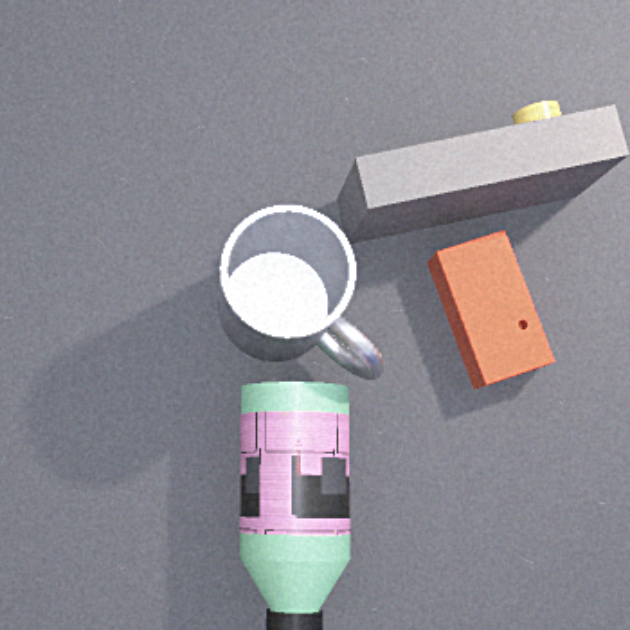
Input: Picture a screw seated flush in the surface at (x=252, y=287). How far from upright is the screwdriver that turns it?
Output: 0°
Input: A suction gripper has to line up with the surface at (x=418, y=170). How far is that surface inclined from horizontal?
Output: 0°
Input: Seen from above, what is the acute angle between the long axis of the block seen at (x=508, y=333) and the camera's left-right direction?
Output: 71°
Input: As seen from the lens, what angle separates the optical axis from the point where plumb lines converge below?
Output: 11°
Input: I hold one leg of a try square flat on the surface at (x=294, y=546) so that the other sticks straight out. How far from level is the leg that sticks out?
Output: 85°
